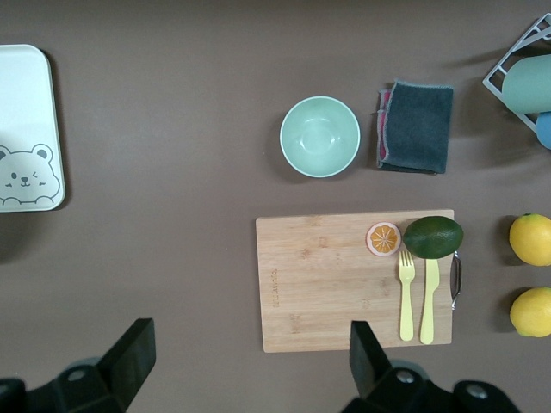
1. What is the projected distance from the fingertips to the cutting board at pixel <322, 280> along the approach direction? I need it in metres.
0.391 metres.
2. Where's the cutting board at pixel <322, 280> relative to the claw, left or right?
Right.
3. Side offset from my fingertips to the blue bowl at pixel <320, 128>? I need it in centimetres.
8.4 centimetres right.
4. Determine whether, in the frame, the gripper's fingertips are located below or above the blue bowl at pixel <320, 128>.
Below.
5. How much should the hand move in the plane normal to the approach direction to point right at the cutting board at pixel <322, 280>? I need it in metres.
0.090 metres right, 0.109 metres down.
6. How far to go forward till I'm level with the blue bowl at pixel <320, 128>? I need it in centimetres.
38.9 centimetres.
